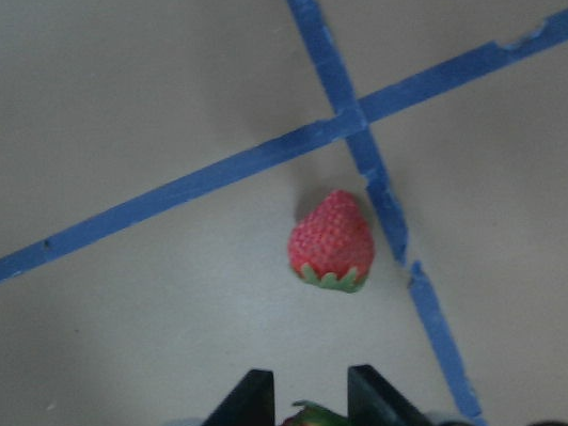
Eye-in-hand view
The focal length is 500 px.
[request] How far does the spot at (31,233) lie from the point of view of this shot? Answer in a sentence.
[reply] The range from the camera to the spot at (31,233) is 20.8 cm.
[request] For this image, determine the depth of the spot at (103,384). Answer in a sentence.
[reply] The spot at (103,384) lies at roughly 23.5 cm from the camera.
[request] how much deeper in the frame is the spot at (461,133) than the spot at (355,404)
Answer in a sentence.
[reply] From the viewpoint, the spot at (461,133) is farther than the spot at (355,404) by approximately 4.4 cm.
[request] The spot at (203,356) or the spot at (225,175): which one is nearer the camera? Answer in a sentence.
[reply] Looking at the spot at (203,356) and the spot at (225,175), the camera sits closer to the spot at (225,175).
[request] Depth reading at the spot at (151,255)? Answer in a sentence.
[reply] The spot at (151,255) appears at a camera distance of 20.7 cm.
